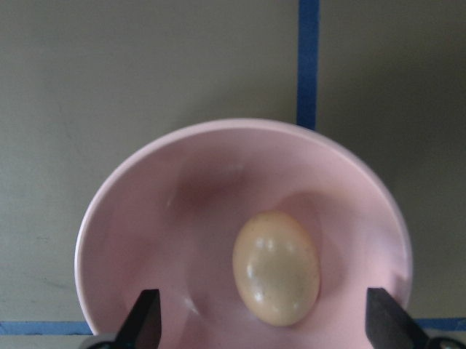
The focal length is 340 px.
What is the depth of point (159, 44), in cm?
16.3
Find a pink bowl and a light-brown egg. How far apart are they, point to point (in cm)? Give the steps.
Pink bowl: pixel (146, 181), depth ≈ 14.2 cm
Light-brown egg: pixel (277, 267), depth ≈ 15.8 cm
Offset in the image plane ≈ 7.0 cm
Depth offset = 15.8 − 14.2 = 1.6 cm
Distance = √(offset in the image plane² + depth offset²) = √(7.0² + 1.6²) = 7.2 cm
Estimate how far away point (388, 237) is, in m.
0.135
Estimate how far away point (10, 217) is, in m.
0.189
